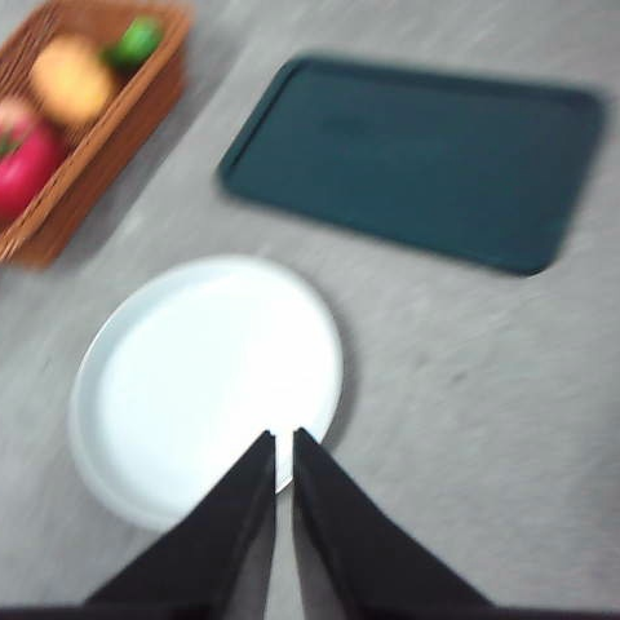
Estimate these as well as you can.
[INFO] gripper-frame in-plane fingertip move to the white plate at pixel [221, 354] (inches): 1.7 to the left / 4.1 down
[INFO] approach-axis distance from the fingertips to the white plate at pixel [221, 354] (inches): 10.3
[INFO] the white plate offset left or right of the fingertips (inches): 1.7 to the left
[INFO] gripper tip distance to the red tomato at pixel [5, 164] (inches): 17.7
